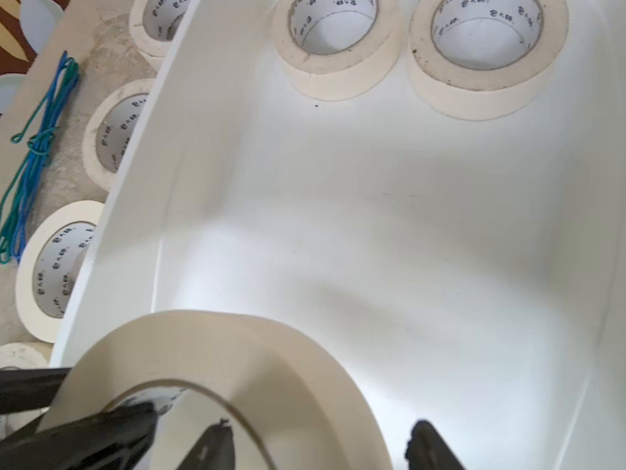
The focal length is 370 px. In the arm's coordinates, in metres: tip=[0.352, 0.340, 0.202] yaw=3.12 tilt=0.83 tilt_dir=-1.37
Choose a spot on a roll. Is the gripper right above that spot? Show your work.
Roll: at (488, 23)
Where the gripper would land: (317, 444)
Error right in the picture ≈ 0.110 m
Error up in the picture ≈ 0.287 m
Picture right, in the arm's axes = (cos(yaw), sin(yaw)) = (cos(3.12), sin(3.12)) = (-1.000, 0.022)
Picture up, in the arm's axes = (-sin(yaw), cos(yaw)) = (-0.022, -1.000)
Move = error right * picture right + error up * picture up = 0.110 * (-1.000, 0.022) + 0.287 * (-0.022, -1.000) = (-0.116, -0.285) m
New position = tip + move = (0.352, 0.340) + (-0.116, -0.285) = (0.236, 0.055) m
Length of the move = sqrt((-0.116)^2 + (-0.285)^2) = 0.308 m
Lined up (within 0.02 m)? 0.308 >= 0.02, so no
